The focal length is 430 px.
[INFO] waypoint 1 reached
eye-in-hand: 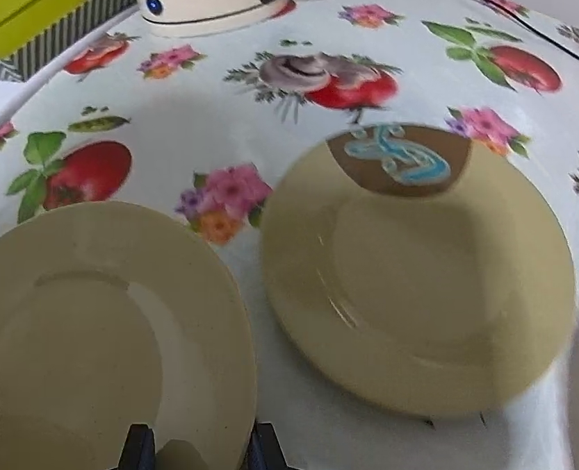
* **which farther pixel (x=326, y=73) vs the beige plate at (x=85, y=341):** pixel (x=326, y=73)
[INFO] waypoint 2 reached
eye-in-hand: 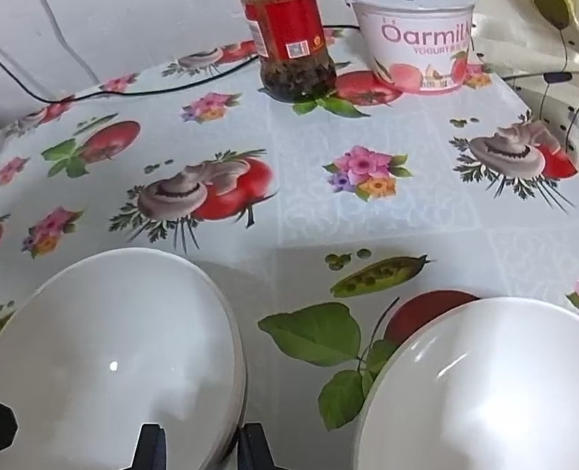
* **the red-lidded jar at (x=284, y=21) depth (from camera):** 30 centimeters
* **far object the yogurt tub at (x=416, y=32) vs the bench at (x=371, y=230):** the yogurt tub
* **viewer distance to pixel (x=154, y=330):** 16 centimeters
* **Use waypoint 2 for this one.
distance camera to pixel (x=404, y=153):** 29 centimeters
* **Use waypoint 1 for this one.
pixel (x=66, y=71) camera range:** 35 centimeters
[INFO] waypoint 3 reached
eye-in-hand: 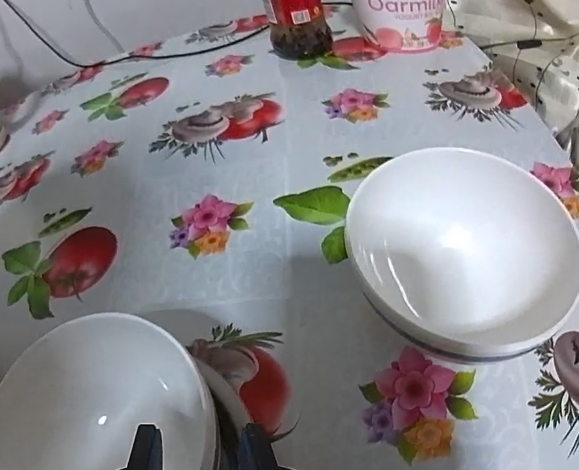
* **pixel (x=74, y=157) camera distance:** 40 centimeters
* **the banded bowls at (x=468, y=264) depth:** 23 centimeters
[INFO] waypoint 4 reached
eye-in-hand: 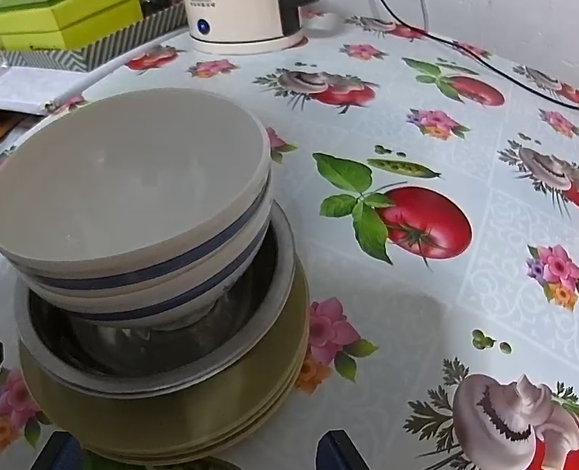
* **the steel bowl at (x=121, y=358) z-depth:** 16 centimeters
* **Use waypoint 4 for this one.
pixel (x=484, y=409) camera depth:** 19 centimeters
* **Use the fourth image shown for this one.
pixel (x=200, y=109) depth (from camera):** 18 centimeters
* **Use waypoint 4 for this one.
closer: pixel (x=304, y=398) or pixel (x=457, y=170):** pixel (x=304, y=398)
